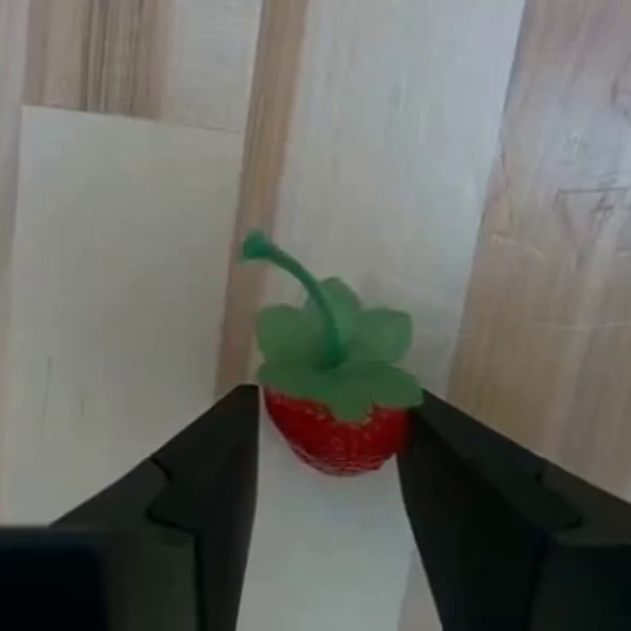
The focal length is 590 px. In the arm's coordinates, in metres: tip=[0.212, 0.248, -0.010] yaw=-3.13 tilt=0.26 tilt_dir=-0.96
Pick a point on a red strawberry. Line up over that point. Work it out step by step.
Red strawberry: at (347, 448)
Going straight down, the gripper lands at: (329, 410)
Error right in the picture ≈ 0.003 m
Error up in the picture ≈ -0.003 m
Picture right, in the arm's axes = (cos(yaw), sin(yaw)) = (cos(-3.13), sin(-3.13)) = (-1.000, -0.012)
Picture up, in the arm's axes = (-sin(yaw), cos(yaw)) = (0.012, -1.000)
Move = error right × picture right + error up × picture up = 0.003 × (-1.000, -0.012) + (-0.003) × (0.012, -1.000) = (-0.003, 0.003) m
Target = tip + move = (0.212, 0.248) + (-0.003, 0.003) = (0.209, 0.251) m
Length of the move = √((-0.003)² + 0.003²) = 0.004 m
Lined up to begin with (within 0.02 m)? 0.004 < 0.02, so yes
